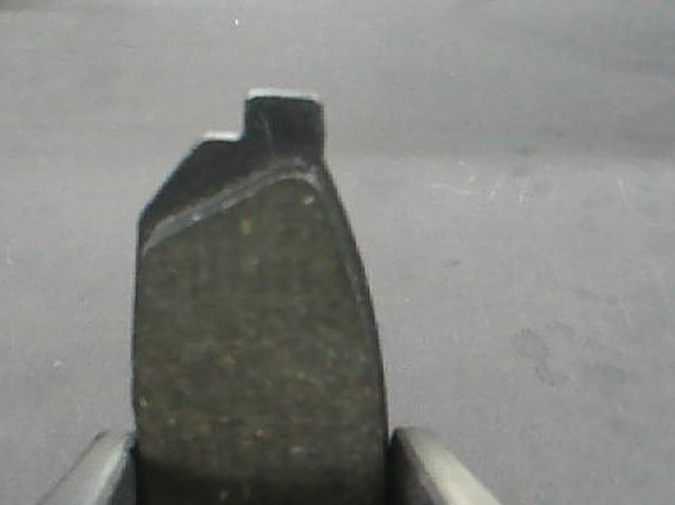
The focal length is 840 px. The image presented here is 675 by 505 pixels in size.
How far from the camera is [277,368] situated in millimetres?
117

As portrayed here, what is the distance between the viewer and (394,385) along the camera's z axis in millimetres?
456

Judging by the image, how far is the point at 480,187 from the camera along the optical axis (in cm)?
60.7

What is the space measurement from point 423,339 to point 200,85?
373mm

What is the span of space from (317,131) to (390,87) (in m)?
0.634

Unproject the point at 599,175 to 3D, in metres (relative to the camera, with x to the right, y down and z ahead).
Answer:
(0.184, -0.054, 0.615)

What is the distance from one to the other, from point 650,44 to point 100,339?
56.0 cm

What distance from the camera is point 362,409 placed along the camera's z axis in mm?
119

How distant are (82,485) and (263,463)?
3.0 cm

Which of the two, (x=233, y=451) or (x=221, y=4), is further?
(x=221, y=4)

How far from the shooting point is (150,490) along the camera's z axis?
0.113 metres

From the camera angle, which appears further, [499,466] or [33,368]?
[33,368]

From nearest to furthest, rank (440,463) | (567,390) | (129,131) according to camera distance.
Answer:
(440,463) → (567,390) → (129,131)

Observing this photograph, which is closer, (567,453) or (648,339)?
(567,453)

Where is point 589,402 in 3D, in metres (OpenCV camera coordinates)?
(0.130, 0.079, 0.447)

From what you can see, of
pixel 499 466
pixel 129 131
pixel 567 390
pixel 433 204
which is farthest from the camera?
pixel 129 131

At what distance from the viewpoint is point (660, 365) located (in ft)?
1.533

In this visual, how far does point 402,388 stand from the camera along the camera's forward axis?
0.456m

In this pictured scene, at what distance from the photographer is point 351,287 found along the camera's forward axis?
4.67 inches

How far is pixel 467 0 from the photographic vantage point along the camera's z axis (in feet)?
2.866

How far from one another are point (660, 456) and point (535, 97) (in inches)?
14.49

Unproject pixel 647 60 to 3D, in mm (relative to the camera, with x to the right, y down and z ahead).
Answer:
(264, -165, 756)

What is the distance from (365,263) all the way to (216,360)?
1.401 feet
